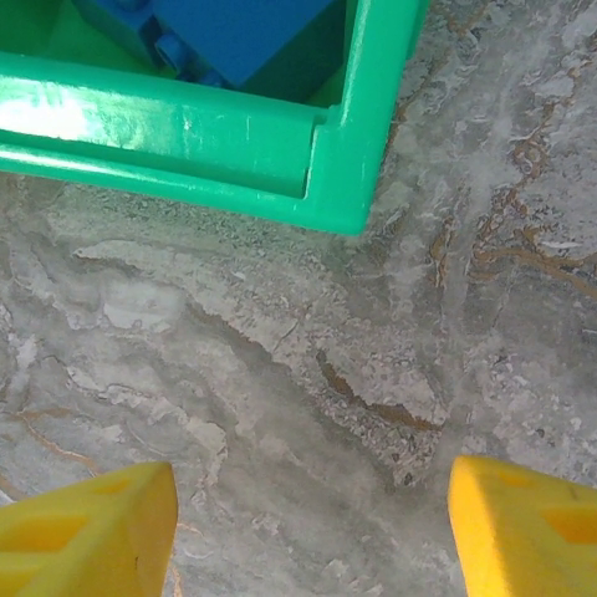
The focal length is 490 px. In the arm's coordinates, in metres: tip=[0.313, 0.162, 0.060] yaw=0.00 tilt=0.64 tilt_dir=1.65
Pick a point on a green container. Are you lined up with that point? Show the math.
Green container: at (157, 131)
Where the gripper would land if lowered vertically: (322, 455)
Offset right in the image ≈ -0.034 m
Offset up in the image ≈ 0.076 m
Image right, in the arm's axes = (cos(yaw), sin(yaw)) = (cos(0.00), sin(0.00)) = (1.000, 0.000)
Image up, in the arm's axes = (-sin(yaw), cos(yaw)) = (0.000, 1.000)
Move = offset right × image right + offset up × image up = -0.034 × (1.000, 0.000) + 0.076 × (0.000, 1.000) = (-0.034, 0.076) m
New position = tip + move = (0.313, 0.162) + (-0.034, 0.076) = (0.279, 0.238) m
Length of the move = √((-0.034)² + 0.076²) = 0.083 m
Lined up (within 0.02 m)? 0.083 ≥ 0.02, so no
